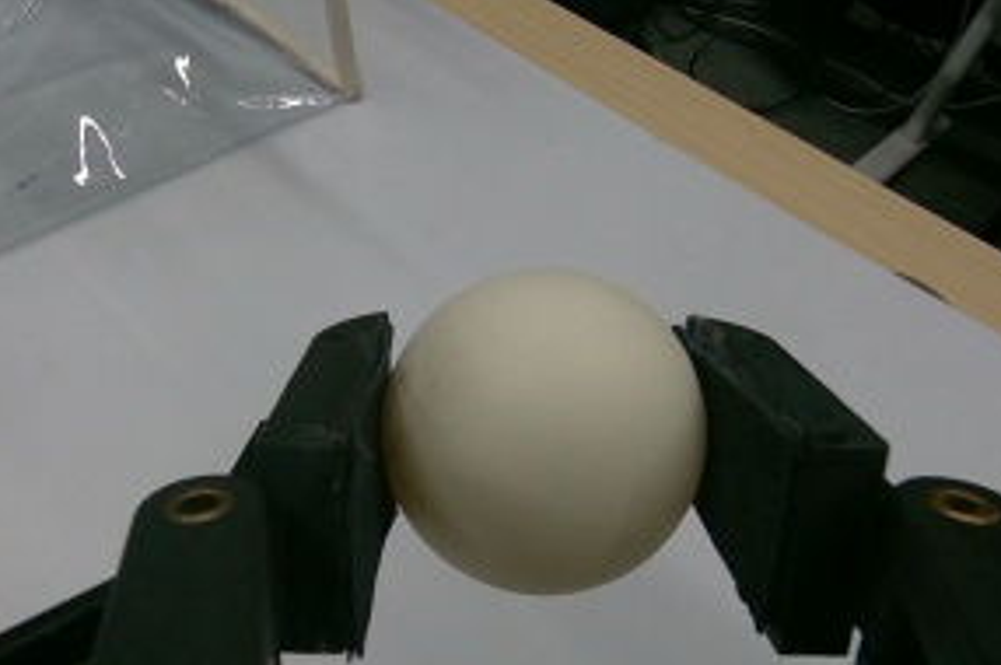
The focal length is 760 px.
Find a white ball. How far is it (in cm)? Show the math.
Pixel: (544, 428)
Edges: (544, 274), (544, 593)
Apparent span = 593 - 274 = 319 px
True span ≈ 3.7 cm
Depth = focal length · true span / apparent span = 760 · 3.7 / 319 = 8.8 cm
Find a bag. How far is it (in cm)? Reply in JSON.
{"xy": [5, 61], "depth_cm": 39.0}
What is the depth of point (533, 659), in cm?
22.5
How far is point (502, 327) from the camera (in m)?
0.086
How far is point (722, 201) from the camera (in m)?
0.370
